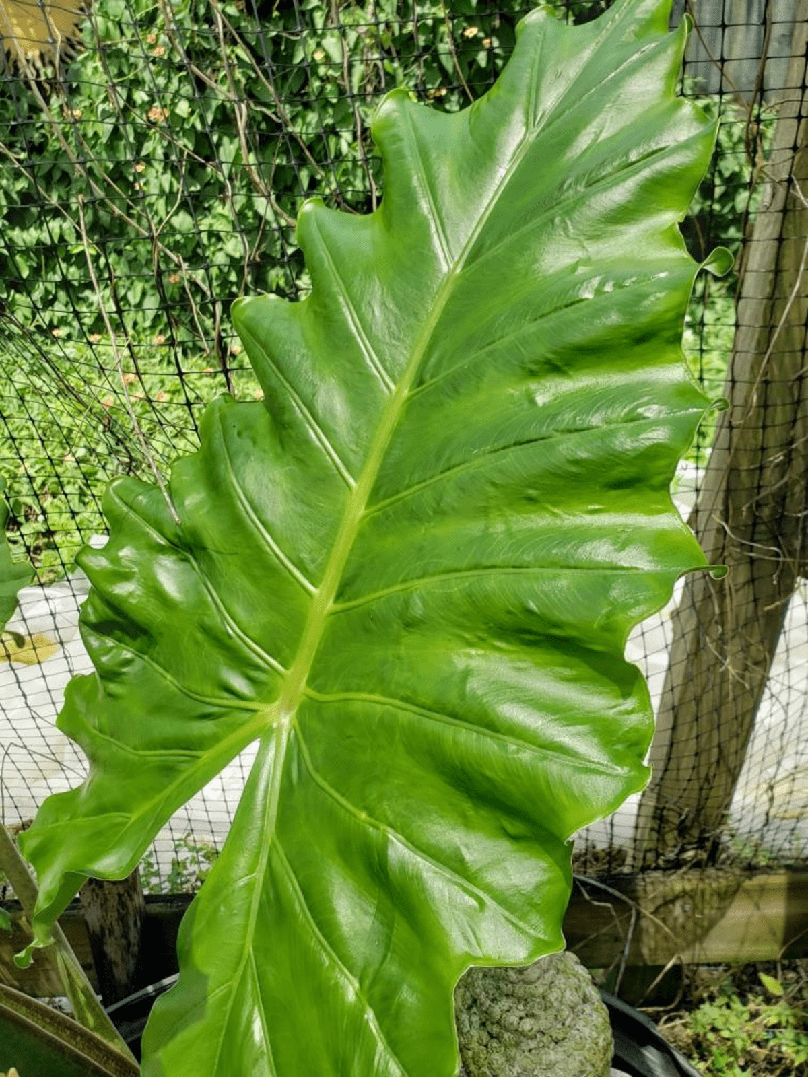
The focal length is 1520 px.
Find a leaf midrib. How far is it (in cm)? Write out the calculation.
Location: (373, 468)
Opposite edges: (276, 758), (529, 123)
Apparent size = √((529 - 276)² + (758 - 123)²) = 684 px
Physical size ≈ 52.5 cm
Depth = focal length × physical size / apparent size = 1520 × 52.5 / 684 = 116.7 cm
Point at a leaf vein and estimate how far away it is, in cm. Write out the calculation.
Location: (468, 727)
Opposite edges: (308, 688), (625, 773)
Apparent size = √((625 - 308)² + (773 - 688)²) = 328 px
Physical size ≈ 22.6 cm
Depth = focal length × physical size / apparent size = 1520 × 22.6 / 328 = 104.7 cm
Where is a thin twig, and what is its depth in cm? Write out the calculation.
Location: (120, 373)
Opposite edges: (78, 198), (178, 525)
Apparent size = √((178 - 78)² + (525 - 198)²) = 342 px
Physical size ≈ 32.0 cm
Depth = focal length × physical size / apparent size = 1520 × 32.0 / 342 = 142.2 cm
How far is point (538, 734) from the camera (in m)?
1.015
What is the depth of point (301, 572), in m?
1.185
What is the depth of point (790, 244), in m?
1.474
